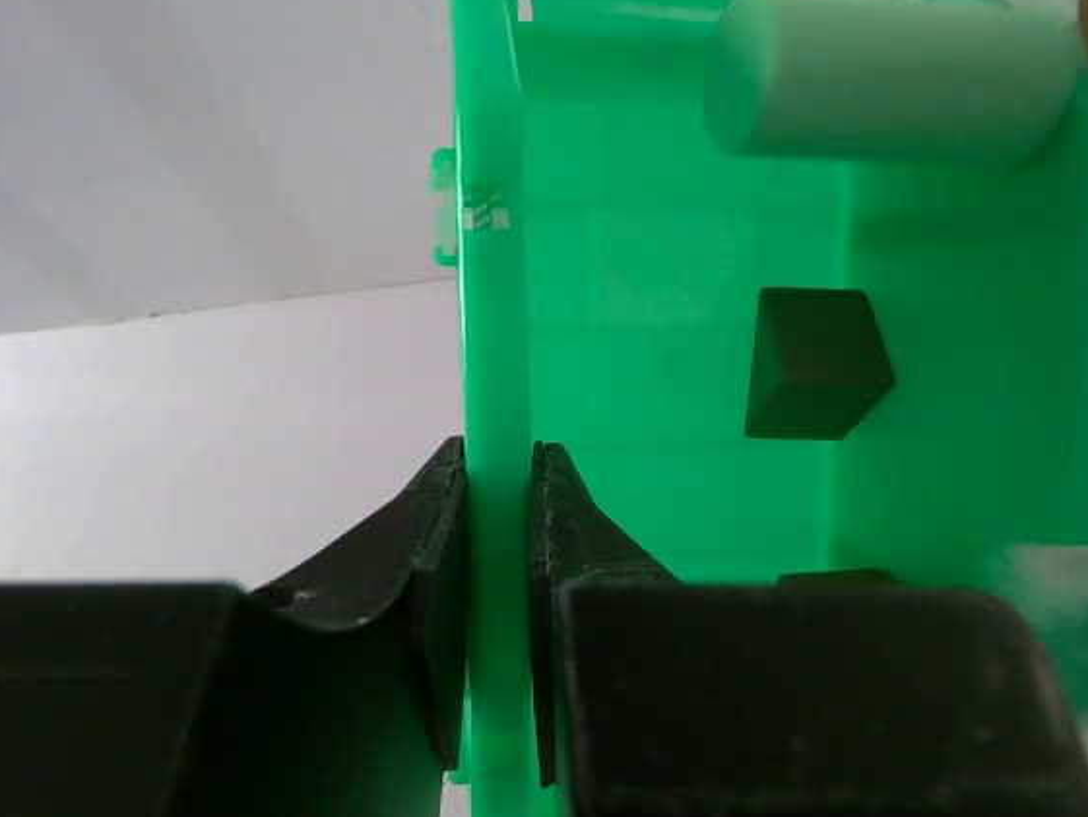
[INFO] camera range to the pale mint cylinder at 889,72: 5 in
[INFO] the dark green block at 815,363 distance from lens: 8 in
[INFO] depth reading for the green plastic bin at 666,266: 8 in
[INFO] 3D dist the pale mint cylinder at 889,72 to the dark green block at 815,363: 3 in
